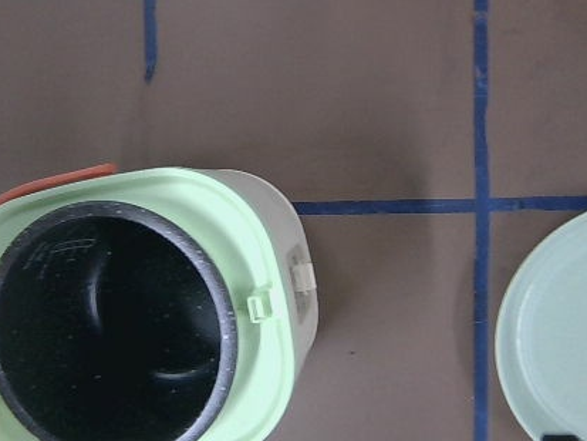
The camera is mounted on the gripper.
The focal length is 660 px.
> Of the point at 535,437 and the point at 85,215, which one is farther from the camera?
The point at 535,437.
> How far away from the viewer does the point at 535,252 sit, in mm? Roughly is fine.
455 mm.
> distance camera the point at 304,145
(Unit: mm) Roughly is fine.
492 mm.
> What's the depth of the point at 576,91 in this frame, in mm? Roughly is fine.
457 mm.
